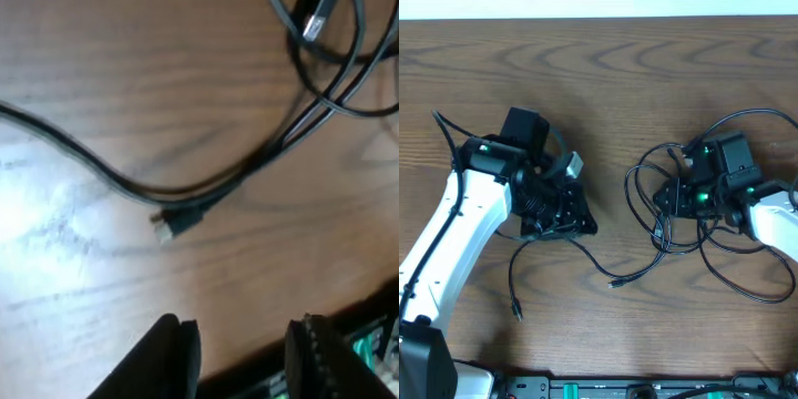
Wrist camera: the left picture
In the actual world, the spot at pixel column 16, row 168 is how far from the spot at pixel column 164, row 125, in inches? Format: JSON
Answer: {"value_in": 2.7}
how much deeper in the frame is the spot at pixel column 205, row 395 than the spot at pixel column 327, row 151
[inches] Format: JSON
Answer: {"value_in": 2.1}
Report the point-to-point distance between the spot at pixel column 292, row 48 and the spot at pixel column 148, row 234. [inches] Format: JSON
Answer: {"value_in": 4.9}
The spot at pixel column 11, row 311 is it farther from camera than the spot at pixel column 16, row 168? Format: JSON
Answer: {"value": true}
What distance is the spot at pixel column 292, row 48 from the camera at, in inches? Format: JSON
Answer: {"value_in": 8.9}
Tell me the distance between the camera and the spot at pixel column 148, row 234. [inches] Format: JSON
Answer: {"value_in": 9.6}
How far off is the spot at pixel column 11, row 311 from the spot at pixel column 205, row 395, in inches? Format: JSON
Answer: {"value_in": 6.6}
